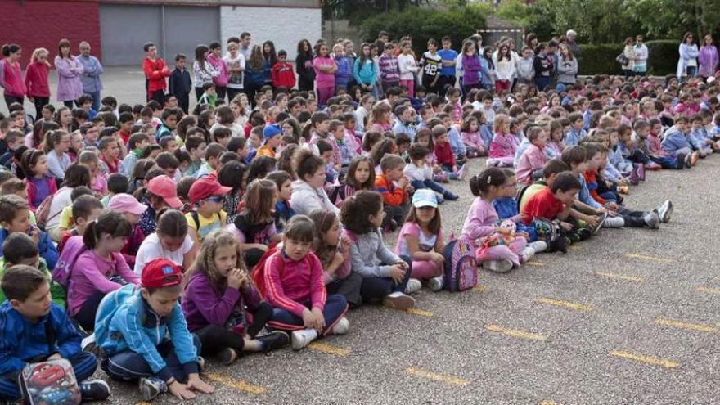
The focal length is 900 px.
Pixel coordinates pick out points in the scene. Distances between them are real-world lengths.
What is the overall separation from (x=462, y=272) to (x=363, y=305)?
34.6 inches

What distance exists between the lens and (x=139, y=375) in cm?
499

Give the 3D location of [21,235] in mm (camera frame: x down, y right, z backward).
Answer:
(199, -2053, -5457)

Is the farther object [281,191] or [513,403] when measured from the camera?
[281,191]

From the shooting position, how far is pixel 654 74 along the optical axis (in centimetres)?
3206

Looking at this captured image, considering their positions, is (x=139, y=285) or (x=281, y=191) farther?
(x=281, y=191)

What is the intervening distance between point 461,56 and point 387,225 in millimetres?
11550

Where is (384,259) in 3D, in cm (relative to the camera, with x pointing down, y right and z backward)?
(43, 19, -681)

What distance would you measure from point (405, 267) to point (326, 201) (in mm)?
1605

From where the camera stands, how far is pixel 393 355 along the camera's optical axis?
223 inches

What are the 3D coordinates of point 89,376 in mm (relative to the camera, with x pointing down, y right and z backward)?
(987, -1532, -5094)

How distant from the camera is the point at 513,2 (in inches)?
2117

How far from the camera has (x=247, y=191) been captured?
6848mm

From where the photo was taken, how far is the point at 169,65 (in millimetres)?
32156

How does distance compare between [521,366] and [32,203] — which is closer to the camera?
[521,366]

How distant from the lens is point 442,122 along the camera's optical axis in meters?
13.6

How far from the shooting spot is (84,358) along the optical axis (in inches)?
194

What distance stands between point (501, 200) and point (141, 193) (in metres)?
3.31

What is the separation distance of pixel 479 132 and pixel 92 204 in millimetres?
9061

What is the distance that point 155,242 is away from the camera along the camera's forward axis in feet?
19.8

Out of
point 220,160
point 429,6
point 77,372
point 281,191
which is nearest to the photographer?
point 77,372

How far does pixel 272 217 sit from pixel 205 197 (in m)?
0.54

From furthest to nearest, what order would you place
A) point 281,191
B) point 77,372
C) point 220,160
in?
1. point 220,160
2. point 281,191
3. point 77,372
